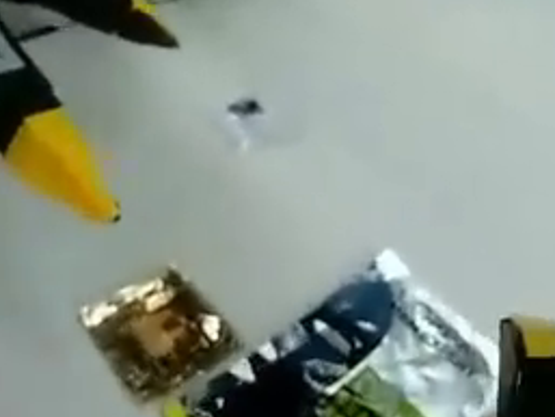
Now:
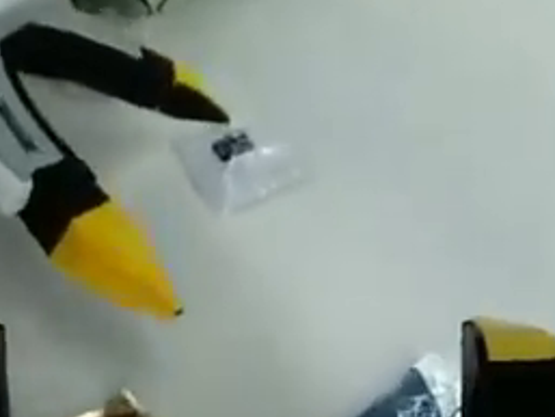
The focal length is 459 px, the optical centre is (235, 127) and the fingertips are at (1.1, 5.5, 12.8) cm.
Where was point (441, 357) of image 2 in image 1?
[396, 254]
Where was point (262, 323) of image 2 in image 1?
[269, 224]
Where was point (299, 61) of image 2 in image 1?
[293, 55]
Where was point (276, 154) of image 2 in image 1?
[276, 117]
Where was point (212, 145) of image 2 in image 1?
[228, 106]
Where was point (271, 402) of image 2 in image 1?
[276, 276]
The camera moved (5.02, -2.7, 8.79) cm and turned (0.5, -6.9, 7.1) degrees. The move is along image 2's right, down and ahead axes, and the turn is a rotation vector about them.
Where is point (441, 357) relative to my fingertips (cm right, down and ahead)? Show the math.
Match in image 1: (396, 254)
Lens distortion: too large to triangulate
Depth by eye: about 15.7 cm
Right of the camera: about 8.4 cm
Down from the camera: about 9.4 cm
Offset = (right, down, depth) - fingertips = (8.4, 9.4, 15.7) - (1.1, 5.5, 12.8) = (7.3, 3.9, 2.9) cm
Would closing now pinch that exact spot? no
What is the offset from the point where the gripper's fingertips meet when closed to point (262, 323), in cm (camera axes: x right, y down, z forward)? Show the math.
Match in image 1: (269, 224)
Lens distortion: too large to triangulate
Depth by eye: about 18.5 cm
Right of the camera: about 1.2 cm
Down from the camera: about 8.4 cm
Offset = (right, down, depth) - fingertips = (1.2, 8.4, 18.5) - (1.1, 5.5, 12.8) = (0.1, 2.9, 5.7) cm
Would closing now pinch that exact spot? no
